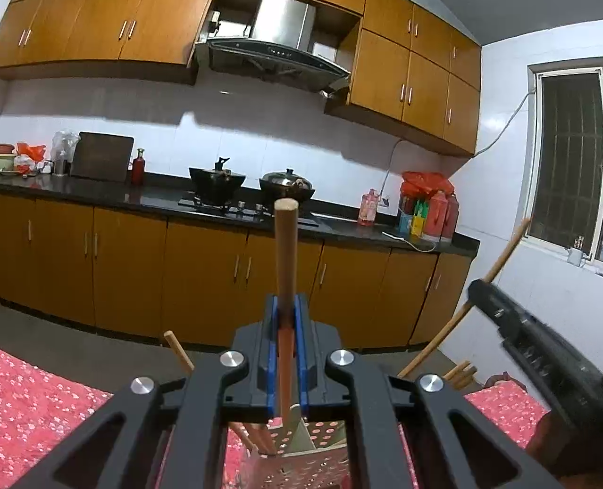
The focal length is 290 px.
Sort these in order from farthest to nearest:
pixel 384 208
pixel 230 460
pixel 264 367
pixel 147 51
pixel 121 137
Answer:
pixel 384 208 → pixel 121 137 → pixel 147 51 → pixel 230 460 → pixel 264 367

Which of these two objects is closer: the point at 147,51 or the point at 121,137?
the point at 147,51

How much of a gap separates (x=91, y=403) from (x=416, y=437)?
454 mm

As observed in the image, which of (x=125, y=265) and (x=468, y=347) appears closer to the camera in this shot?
(x=125, y=265)

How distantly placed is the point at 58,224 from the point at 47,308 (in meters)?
0.515

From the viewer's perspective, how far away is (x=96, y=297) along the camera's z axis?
117.3 centimetres

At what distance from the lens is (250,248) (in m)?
1.326

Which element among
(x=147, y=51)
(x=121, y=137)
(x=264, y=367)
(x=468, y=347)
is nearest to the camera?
(x=264, y=367)

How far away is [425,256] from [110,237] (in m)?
1.702

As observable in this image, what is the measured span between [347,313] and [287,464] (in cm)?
140.2

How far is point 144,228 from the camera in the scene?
1.162 meters

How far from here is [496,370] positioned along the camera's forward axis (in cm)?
142.0

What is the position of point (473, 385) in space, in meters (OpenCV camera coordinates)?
(1.137, 0.934, 1.495)

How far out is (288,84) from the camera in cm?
165.1

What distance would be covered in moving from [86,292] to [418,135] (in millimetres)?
2232

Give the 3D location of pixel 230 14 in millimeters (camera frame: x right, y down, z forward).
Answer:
(-446, -1511, 1418)

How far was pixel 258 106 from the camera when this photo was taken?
1674 mm

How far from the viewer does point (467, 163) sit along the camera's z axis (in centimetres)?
189.1

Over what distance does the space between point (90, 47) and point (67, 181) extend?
0.779m

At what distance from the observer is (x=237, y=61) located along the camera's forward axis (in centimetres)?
134.0

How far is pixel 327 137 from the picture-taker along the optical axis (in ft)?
6.065

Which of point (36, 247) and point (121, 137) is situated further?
point (121, 137)

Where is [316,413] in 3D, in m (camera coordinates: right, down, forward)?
(0.004, 0.045, 0.068)
